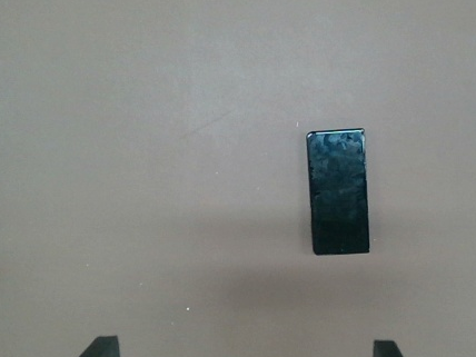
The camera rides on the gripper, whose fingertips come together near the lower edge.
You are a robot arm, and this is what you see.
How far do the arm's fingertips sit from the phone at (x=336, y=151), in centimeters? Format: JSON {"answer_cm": 39.7}
